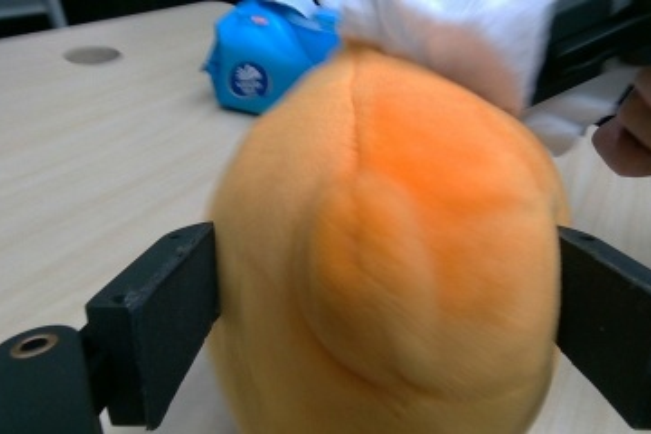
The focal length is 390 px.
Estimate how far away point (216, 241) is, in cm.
9.3
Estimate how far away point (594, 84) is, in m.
0.110
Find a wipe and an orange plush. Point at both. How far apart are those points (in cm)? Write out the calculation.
Wipe: at (478, 40), depth ≈ 9.2 cm
Orange plush: at (389, 208), depth ≈ 7.2 cm
Offset in the image plane ≈ 4.6 cm
Depth offset = 9.2 - 7.2 = 2.0 cm
Straight-line distance = √(offset in the image plane² + depth offset²) = √(4.6² + 2.0²) = 5.0 cm
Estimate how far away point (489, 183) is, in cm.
8.3
